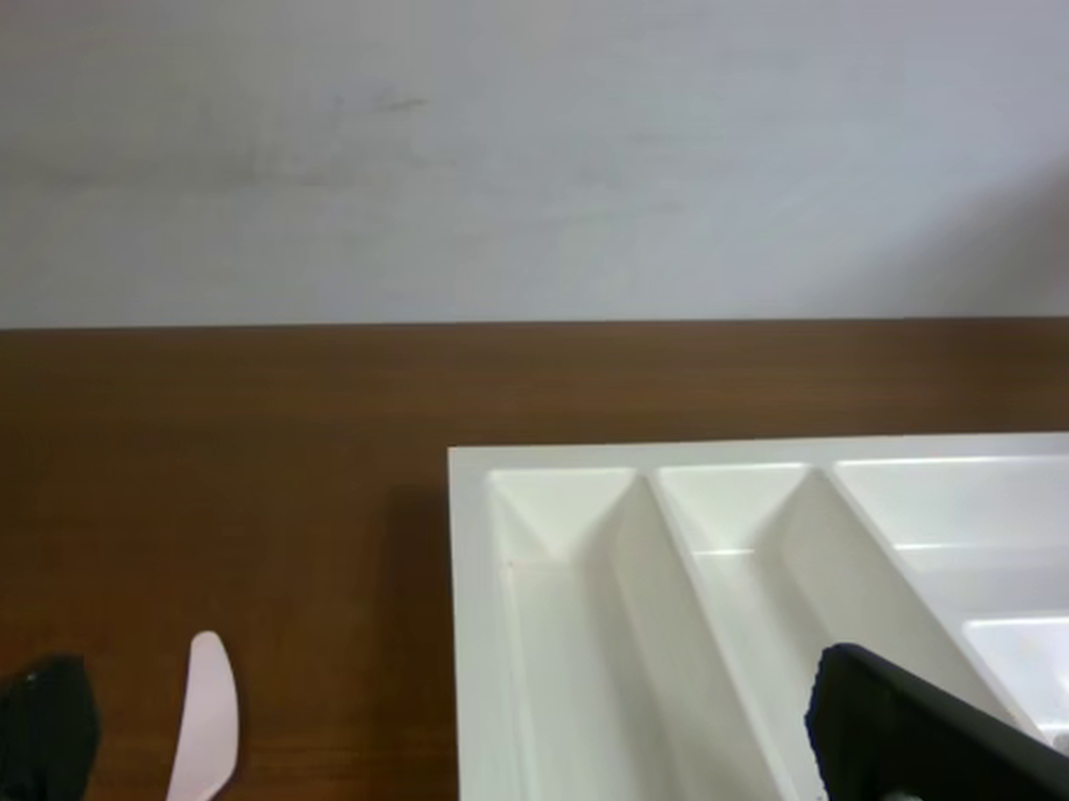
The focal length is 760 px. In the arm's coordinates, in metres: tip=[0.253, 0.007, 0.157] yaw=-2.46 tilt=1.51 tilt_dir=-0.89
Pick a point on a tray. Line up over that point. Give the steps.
Tray: pixel (667, 566)
Where the gripper would land: below the image
Error right in the image: about 0.086 m
Error up in the image: about 0.177 m
Image right, in the arm's axes = (cos(yaw), sin(yaw)) = (cos(-2.46), sin(-2.46)) = (-0.777, -0.630)
Image up, in the arm's axes = (-sin(yaw), cos(yaw)) = (0.630, -0.777)
Move = error right * image right + error up * image up = 0.086 * (-0.777, -0.630) + 0.177 * (0.630, -0.777) = (0.045, -0.192) m
Goal = tip + move = (0.253, 0.007) + (0.045, -0.192) = (0.298, -0.185) m
Distance to move = sqrt(0.045^2 + (-0.192)^2) = 0.197 m
Lined up before the move (within 0.02 m)? 0.197 >= 0.02, so no
